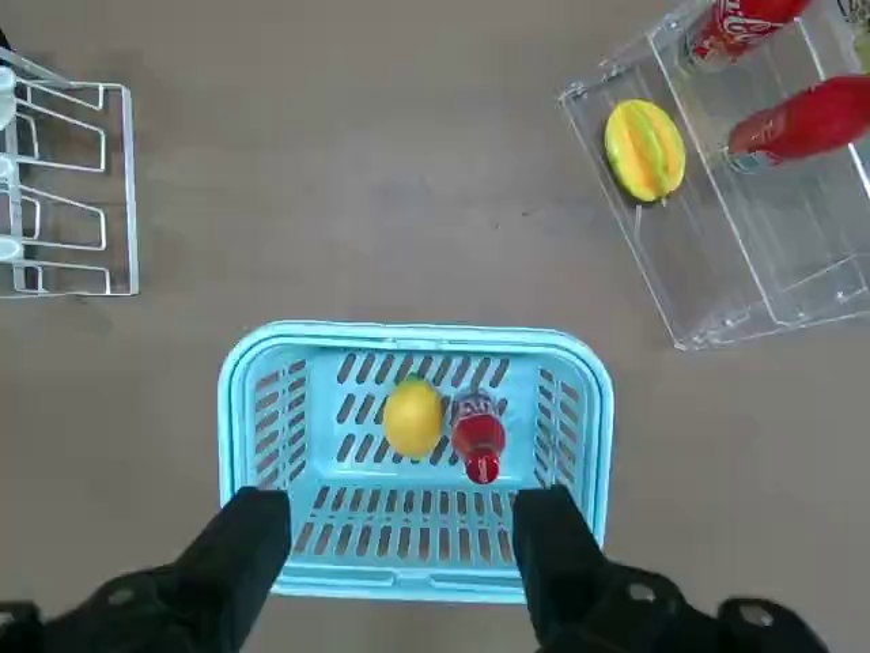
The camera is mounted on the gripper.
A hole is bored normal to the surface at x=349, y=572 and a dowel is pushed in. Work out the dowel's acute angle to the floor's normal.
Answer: Roughly 74°
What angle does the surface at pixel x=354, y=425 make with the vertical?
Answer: Roughly 89°
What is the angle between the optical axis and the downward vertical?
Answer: Roughly 6°
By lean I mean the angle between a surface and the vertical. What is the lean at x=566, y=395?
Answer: Roughly 6°
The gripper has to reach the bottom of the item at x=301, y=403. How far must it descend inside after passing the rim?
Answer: Roughly 0.179 m
